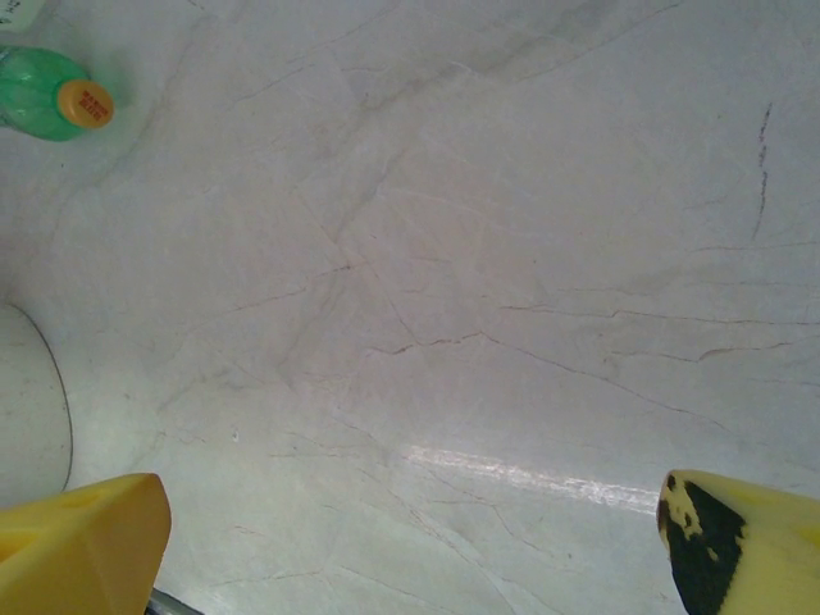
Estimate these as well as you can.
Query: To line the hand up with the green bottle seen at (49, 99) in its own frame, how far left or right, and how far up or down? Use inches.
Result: 9.6 left, 2.0 up
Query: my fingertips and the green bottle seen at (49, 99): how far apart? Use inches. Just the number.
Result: 15.2
